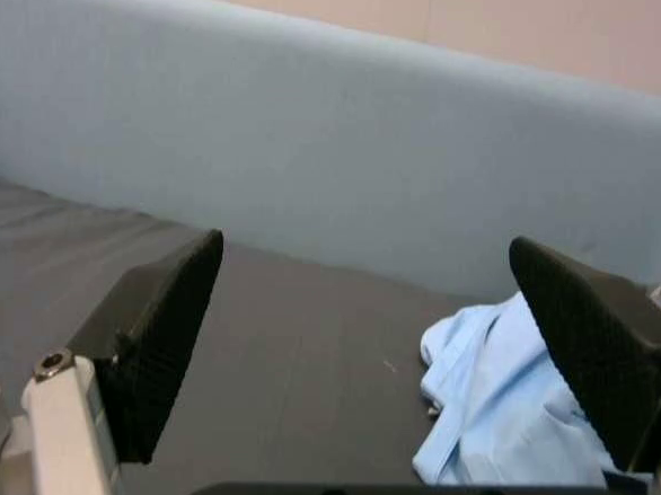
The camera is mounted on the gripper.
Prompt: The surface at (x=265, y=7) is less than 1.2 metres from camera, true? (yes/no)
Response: Yes.

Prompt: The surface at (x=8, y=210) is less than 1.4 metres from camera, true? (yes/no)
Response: Yes.

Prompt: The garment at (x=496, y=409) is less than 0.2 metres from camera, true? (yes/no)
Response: No.

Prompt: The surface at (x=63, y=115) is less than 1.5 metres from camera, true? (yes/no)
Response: Yes.

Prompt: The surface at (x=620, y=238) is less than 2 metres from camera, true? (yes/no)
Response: Yes.

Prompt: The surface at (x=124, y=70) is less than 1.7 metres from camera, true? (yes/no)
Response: Yes.

